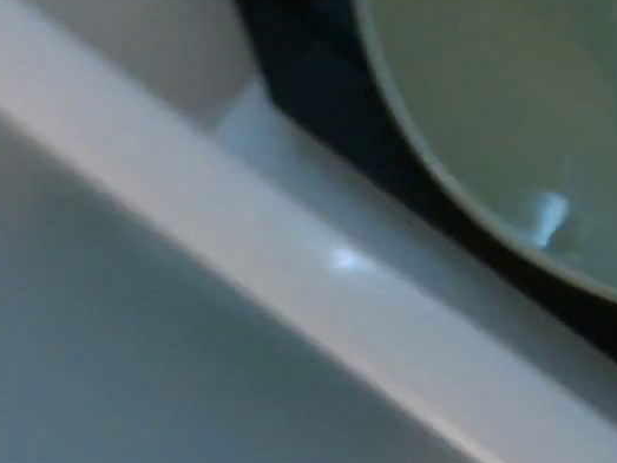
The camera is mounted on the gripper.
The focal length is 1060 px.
> Looking at this photo, is point (333, 250) or point (158, 286) farther from where the picture was taken? Answer in a sentence.
In terms of distance to the camera, between point (333, 250) and point (158, 286) the larger belongs to point (158, 286).
> Any idea how far point (158, 286) is from point (131, 199)? Tell me briefly.
From point (158, 286) to point (131, 199) it is 5.7 inches.
> How far back from the lens is point (72, 158)? Tell me briefly.
The distance from the camera to point (72, 158) is 8.8 inches.
> what is distance between point (306, 103) and point (72, 158)
Tell me briefly.
The Euclidean distance from point (306, 103) to point (72, 158) measures 4.9 inches.
> Point (480, 168) and point (196, 410): distance? Tell me briefly.
The 3D distance between point (480, 168) and point (196, 410) comes to 5.3 inches.
> Looking from the camera, how much further away is point (196, 410) than point (131, 199)? Answer in a sentence.
Seen from the camera, point (196, 410) lies further off than point (131, 199) by about 5.2 inches.
> What's the z-distance of point (306, 103) from the camera? Answer in a sentence.
From the viewpoint of this photo, point (306, 103) is 13.3 inches away.
> From this vantage point, how far off is point (480, 168)? Tell me briefly.
The z-distance from the camera to point (480, 168) is 10.8 inches.
